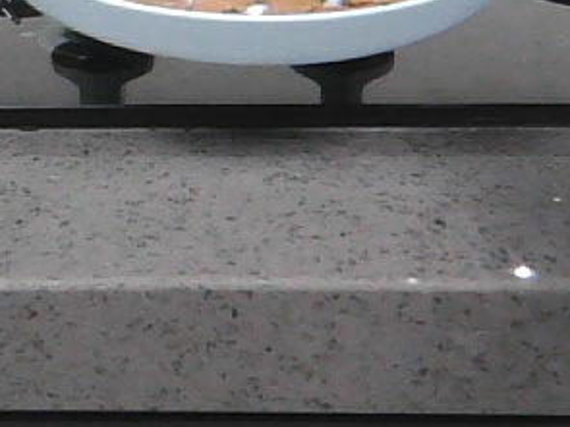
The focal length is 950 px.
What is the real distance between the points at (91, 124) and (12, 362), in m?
0.09
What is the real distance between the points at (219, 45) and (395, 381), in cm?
9.7
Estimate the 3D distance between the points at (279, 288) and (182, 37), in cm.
6.9
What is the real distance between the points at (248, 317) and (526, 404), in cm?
7.6
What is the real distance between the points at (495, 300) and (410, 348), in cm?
2.4
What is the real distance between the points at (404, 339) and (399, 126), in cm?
9.1
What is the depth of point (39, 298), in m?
0.23
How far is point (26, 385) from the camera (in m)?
0.24
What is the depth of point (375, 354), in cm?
23.9
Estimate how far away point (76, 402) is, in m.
0.25
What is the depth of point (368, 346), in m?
0.24
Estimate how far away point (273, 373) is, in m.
0.24
